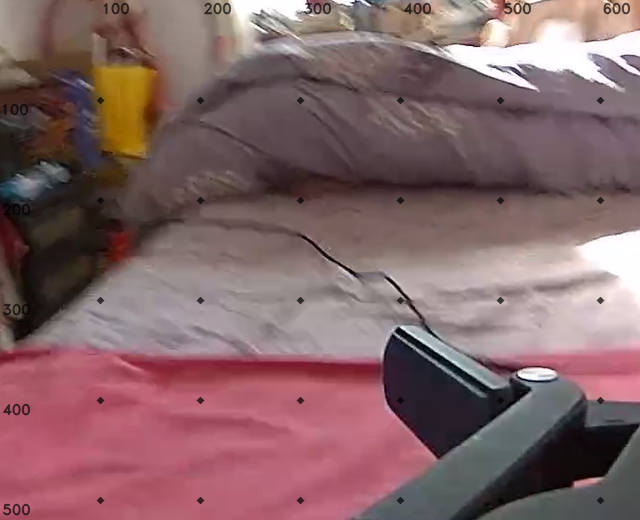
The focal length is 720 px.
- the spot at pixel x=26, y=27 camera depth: 95 in
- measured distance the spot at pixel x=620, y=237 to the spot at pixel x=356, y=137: 17 in
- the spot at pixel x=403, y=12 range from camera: 116 in
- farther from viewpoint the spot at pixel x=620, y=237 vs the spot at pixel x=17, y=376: the spot at pixel x=620, y=237
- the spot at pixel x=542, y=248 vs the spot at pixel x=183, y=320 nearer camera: the spot at pixel x=183, y=320
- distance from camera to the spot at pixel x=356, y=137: 42 in
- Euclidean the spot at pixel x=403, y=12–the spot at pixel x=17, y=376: 108 in
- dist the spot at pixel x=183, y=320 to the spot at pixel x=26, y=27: 86 in
